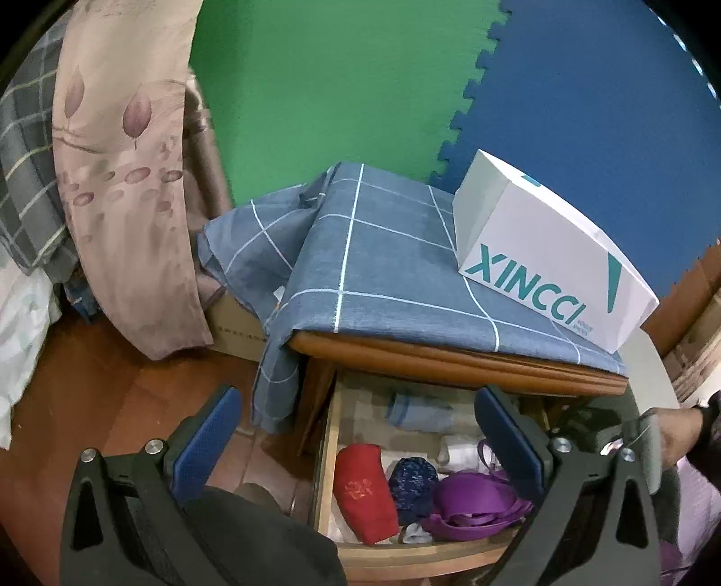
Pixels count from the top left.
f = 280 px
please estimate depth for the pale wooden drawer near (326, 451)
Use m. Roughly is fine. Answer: 0.27
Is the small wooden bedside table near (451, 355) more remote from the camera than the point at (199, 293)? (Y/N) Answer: N.
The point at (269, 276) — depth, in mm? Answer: 478
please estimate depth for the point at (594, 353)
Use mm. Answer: 249
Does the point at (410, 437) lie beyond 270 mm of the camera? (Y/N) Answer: Y.
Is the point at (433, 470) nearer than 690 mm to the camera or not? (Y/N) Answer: Y.
